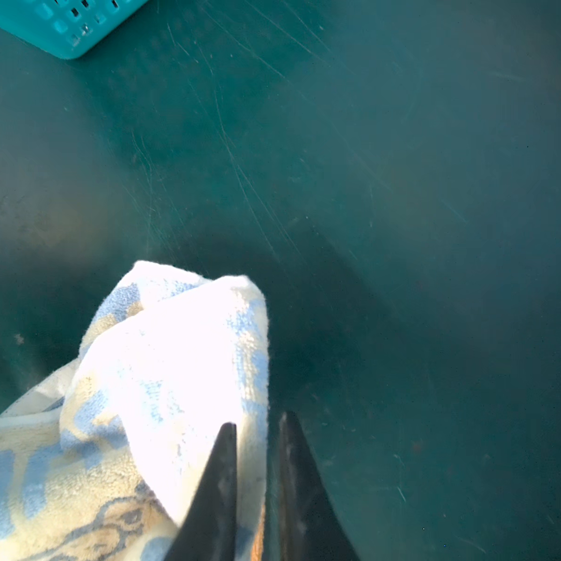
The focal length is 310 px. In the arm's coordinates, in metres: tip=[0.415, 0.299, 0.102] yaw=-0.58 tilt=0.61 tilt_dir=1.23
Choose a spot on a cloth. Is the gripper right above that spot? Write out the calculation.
Cloth: pixel (162, 388)
Where the gripper would land: (239, 439)
Error right in the picture: about -0.037 m
Error up in the picture: about 0.005 m
Picture right, in the arm's axes = (cos(yaw), sin(yaw)) = (cos(-0.58), sin(-0.58)) = (0.836, -0.548)
Picture up, in the arm's axes = (-sin(yaw), cos(yaw)) = (0.548, 0.836)
Move = error right * picture right + error up * picture up = -0.037 * (0.836, -0.548) + 0.005 * (0.548, 0.836) = (-0.028, 0.024) m
Target = tip + move = (0.415, 0.299) + (-0.028, 0.024) = (0.387, 0.323) m
Length of the move = sqrt((-0.028)^2 + 0.024^2) = 0.037 m
Lined up (within 0.02 m)? 0.037 >= 0.02, so no
